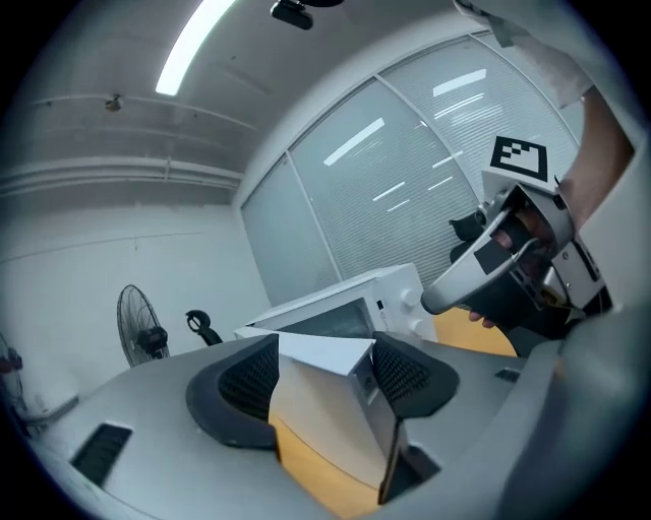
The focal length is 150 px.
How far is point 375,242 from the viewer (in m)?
1.027

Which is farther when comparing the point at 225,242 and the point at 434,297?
the point at 225,242

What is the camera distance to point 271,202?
5.122 ft

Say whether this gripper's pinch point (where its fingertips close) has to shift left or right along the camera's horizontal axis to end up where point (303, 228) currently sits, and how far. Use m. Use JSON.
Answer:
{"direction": "left", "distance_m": 0.209}

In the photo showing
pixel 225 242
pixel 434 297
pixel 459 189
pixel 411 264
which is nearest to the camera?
pixel 434 297

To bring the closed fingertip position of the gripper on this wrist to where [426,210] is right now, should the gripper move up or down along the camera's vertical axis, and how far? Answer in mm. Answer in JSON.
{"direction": "up", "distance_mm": 344}

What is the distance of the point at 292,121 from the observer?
4.158 ft

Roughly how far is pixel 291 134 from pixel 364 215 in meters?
1.171

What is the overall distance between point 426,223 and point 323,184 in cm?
82.9

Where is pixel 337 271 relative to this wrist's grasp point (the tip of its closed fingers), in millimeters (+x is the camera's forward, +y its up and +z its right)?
(1092, -52, 79)

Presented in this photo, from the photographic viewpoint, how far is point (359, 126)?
0.948m

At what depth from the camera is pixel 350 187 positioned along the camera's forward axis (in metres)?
1.073

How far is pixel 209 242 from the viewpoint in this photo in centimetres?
163.7

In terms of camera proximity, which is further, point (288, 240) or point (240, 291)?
point (240, 291)

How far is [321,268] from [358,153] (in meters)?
0.951

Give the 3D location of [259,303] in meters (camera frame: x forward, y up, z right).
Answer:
(1.756, -0.550, -0.809)

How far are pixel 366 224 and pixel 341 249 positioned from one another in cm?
27.1

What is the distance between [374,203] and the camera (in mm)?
995

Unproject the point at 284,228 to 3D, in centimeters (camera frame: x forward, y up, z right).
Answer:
(148.6, 30.3, -41.6)

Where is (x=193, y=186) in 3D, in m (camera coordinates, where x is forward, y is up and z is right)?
(1.717, 1.057, -1.935)

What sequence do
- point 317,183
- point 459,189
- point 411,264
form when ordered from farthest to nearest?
point 317,183
point 459,189
point 411,264

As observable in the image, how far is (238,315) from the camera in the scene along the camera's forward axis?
1.540 meters

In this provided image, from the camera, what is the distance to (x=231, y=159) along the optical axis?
1981 mm

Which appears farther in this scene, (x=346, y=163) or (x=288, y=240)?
(x=288, y=240)

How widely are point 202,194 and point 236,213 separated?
2.009 ft

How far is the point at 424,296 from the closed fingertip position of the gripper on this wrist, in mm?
76

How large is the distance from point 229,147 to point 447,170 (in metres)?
2.616
